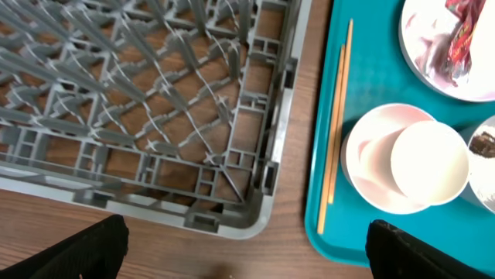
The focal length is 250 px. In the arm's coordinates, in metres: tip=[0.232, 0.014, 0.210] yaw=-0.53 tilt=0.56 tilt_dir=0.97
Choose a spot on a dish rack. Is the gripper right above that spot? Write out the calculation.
Dish rack: at (124, 142)
Spot straight below the gripper: (238, 186)
Gap right in the image ≈ -0.126 m
Gap up in the image ≈ 0.048 m
Image right, in the arm's axes = (cos(yaw), sin(yaw)) = (cos(-0.53), sin(-0.53)) = (0.863, -0.506)
Image up, in the arm's axes = (-sin(yaw), cos(yaw)) = (0.506, 0.863)
Move = gap right × image right + gap up × image up = -0.126 × (0.863, -0.506) + 0.048 × (0.506, 0.863) = (-0.084, 0.105) m
Target = tip + move = (0.232, 0.014) + (-0.084, 0.105) = (0.148, 0.119) m
Length of the move = √((-0.084)² + 0.105²) = 0.134 m
Lined up (within 0.02 m)? 0.134 ≥ 0.02, so no
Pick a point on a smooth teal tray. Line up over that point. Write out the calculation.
Smooth teal tray: at (454, 225)
Spot straight below the gripper: (238, 186)
Gap right in the image ≈ 0.274 m
Gap up in the image ≈ -0.049 m
Image right, in the arm's axes = (cos(yaw), sin(yaw)) = (cos(-0.53), sin(-0.53)) = (0.863, -0.506)
Image up, in the arm's axes = (-sin(yaw), cos(yaw)) = (0.506, 0.863)
Move = gap right × image right + gap up × image up = 0.274 × (0.863, -0.506) + (-0.049) × (0.506, 0.863) = (0.212, -0.181) m
Target = tip + move = (0.232, 0.014) + (0.212, -0.181) = (0.444, -0.167) m
Length of the move = √(0.212² + (-0.181)²) = 0.279 m
Already lined up (within 0.02 m)? 0.279 ≥ 0.02, so no
